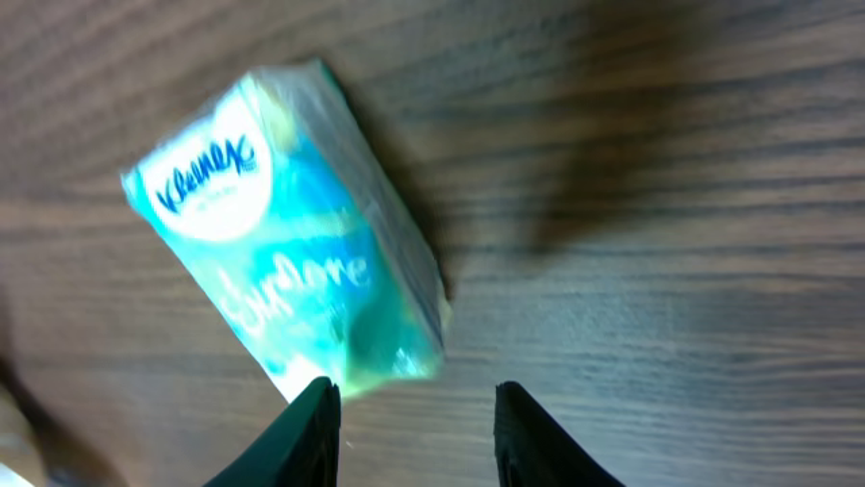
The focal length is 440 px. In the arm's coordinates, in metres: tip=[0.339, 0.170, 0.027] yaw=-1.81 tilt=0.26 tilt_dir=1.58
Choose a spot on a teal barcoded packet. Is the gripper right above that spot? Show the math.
Teal barcoded packet: pixel (262, 194)
Going straight down, the gripper lands at: (459, 311)
Gap right in the image ≈ -0.036 m
Gap up in the image ≈ 0.042 m
Image right, in the arm's axes = (cos(yaw), sin(yaw)) = (cos(-1.81), sin(-1.81)) = (-0.237, -0.972)
Image up, in the arm's axes = (-sin(yaw), cos(yaw)) = (0.972, -0.237)
Move = gap right × image right + gap up × image up = -0.036 × (-0.237, -0.972) + 0.042 × (0.972, -0.237) = (0.049, 0.025) m
Goal = tip + move = (0.339, 0.170) + (0.049, 0.025) = (0.388, 0.195) m
Length of the move = √(0.049² + 0.025²) = 0.055 m
Lined up (within 0.02 m)? 0.055 ≥ 0.02, so no
